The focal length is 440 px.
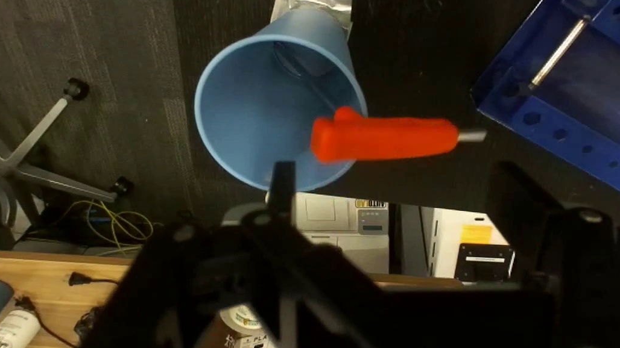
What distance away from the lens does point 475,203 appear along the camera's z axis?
1.282ft

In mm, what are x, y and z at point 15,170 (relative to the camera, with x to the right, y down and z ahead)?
(-997, -14, 1530)

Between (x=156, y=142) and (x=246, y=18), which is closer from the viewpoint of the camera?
(x=246, y=18)

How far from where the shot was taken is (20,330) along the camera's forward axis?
94.2 centimetres

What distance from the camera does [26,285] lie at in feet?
3.113

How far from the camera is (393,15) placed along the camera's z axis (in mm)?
312

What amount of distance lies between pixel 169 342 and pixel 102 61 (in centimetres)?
157.7

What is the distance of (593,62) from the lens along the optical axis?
29.1 cm

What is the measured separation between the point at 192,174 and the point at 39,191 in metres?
0.605

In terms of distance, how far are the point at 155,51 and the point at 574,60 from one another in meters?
1.344

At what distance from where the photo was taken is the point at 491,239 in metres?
1.125

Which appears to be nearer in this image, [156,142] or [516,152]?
[516,152]

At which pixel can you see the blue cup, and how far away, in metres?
(254,108), 0.266 metres

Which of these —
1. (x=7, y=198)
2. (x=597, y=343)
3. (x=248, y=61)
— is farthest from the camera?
(x=7, y=198)

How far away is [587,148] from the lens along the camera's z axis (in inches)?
11.00

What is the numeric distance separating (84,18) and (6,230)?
0.713 meters

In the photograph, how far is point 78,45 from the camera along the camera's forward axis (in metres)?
1.447

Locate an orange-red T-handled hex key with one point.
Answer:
[387, 138]

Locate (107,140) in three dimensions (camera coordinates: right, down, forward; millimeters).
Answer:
(-725, -121, 1611)
